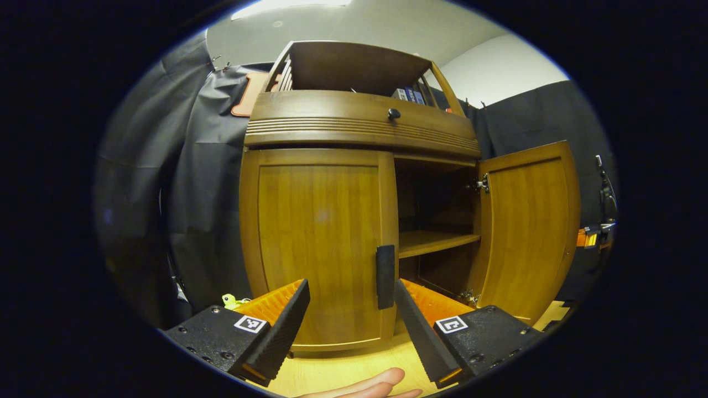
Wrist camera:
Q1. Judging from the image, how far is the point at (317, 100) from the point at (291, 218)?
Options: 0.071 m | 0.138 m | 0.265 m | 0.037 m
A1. 0.265 m

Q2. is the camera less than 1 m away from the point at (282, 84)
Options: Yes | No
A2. Yes

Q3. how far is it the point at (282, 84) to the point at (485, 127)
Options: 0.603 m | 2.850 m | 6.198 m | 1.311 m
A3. 1.311 m

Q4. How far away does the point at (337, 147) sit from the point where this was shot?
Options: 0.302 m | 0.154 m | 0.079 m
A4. 0.302 m

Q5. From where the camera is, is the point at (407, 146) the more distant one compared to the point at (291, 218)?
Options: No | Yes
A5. Yes

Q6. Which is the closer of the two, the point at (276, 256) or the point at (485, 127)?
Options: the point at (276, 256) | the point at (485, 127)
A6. the point at (276, 256)

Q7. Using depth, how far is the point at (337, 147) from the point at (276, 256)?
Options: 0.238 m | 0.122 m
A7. 0.238 m

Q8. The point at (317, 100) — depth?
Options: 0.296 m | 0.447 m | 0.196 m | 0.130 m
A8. 0.296 m

